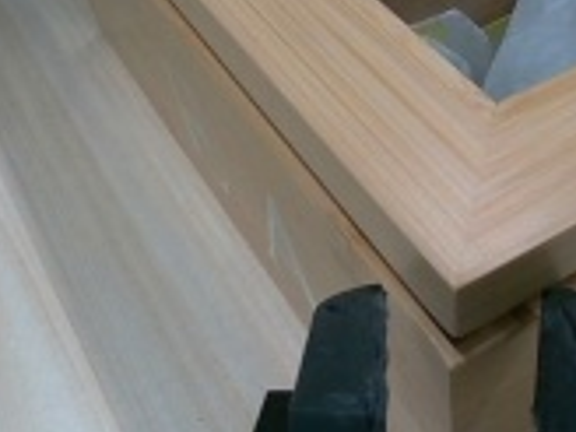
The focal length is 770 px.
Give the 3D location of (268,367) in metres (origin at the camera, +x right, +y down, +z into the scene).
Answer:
(-0.004, 0.038, 0.193)

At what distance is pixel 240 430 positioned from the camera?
7.19 inches

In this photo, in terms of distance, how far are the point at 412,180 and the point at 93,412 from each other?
0.135m

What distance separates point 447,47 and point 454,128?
0.260 feet

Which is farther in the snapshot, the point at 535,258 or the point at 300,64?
the point at 300,64

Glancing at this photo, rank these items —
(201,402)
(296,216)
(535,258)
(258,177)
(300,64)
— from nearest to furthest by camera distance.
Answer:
(535,258), (300,64), (296,216), (258,177), (201,402)

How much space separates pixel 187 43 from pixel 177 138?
0.091m

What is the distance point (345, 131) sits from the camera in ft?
0.309

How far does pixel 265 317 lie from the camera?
0.667 feet

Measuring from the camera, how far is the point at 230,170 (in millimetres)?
192

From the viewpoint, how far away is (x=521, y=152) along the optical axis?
88 mm

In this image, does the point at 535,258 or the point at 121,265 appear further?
the point at 121,265

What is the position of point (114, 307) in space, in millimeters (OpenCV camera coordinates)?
(-47, 25, 216)

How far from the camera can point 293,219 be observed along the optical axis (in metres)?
0.148

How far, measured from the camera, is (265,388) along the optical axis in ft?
0.620

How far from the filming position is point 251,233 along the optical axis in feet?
0.679

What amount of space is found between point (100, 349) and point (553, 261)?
0.150 meters

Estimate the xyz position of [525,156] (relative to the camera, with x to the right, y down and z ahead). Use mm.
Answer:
(28, -7, 87)

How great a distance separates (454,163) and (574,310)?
0.022 m

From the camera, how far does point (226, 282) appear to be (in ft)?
0.701

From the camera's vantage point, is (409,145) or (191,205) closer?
(409,145)

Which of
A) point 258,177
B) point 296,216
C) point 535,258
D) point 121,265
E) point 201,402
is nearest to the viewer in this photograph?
point 535,258
